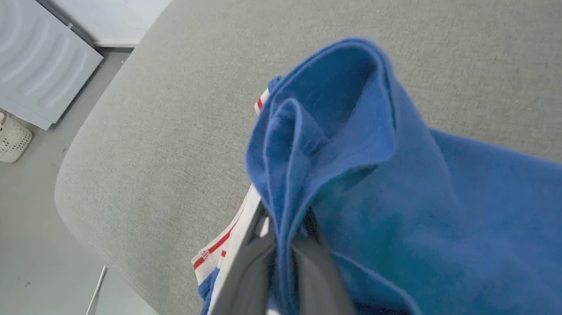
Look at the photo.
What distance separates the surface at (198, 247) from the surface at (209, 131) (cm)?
11.4 cm

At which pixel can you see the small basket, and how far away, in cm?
(3, 136), 136.3 cm

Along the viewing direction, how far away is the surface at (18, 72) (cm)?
118.7 cm

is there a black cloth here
no

